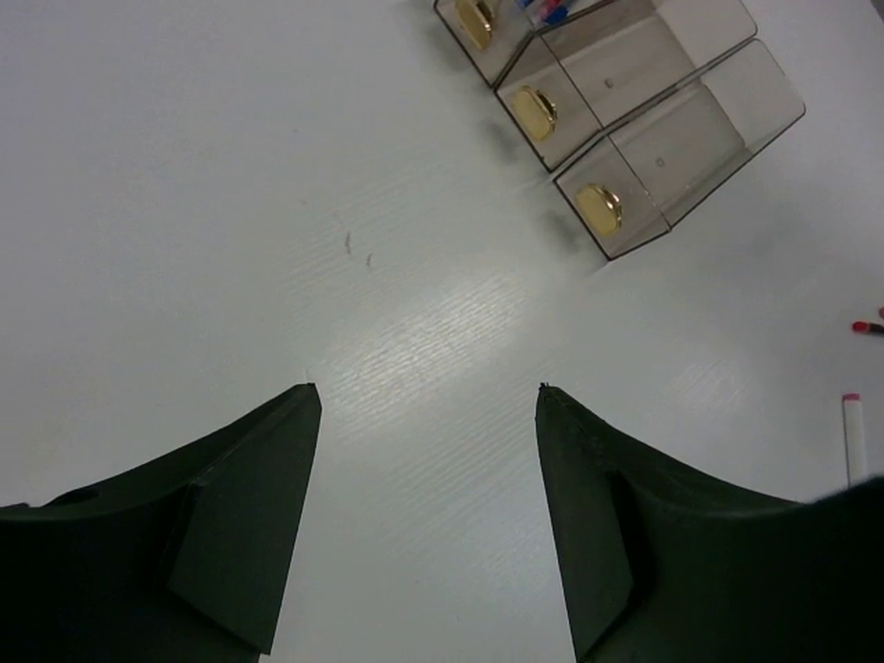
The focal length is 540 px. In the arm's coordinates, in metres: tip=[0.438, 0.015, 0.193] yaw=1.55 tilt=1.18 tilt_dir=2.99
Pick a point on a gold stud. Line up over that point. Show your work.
Gold stud: at (600, 206)
Going straight down, the gripper lands at: (339, 447)
Offset right in the image ≈ 0.168 m
Offset up in the image ≈ 0.165 m
Image right, in the arm's axes = (cos(yaw), sin(yaw)) = (cos(1.55), sin(1.55)) = (0.021, 1.000)
Image up, in the arm's axes = (-sin(yaw), cos(yaw)) = (-1.000, 0.021)
Move = offset right * image right + offset up * image up = 0.168 * (0.021, 1.000) + 0.165 * (-1.000, 0.021) = (-0.161, 0.171) m
Goal = tip + move = (0.438, 0.015) + (-0.161, 0.171) = (0.277, 0.186) m
Length of the move = sqrt((-0.161)^2 + 0.171^2) = 0.235 m
Lined up already (within 0.02 m)? 0.235 >= 0.02, so no
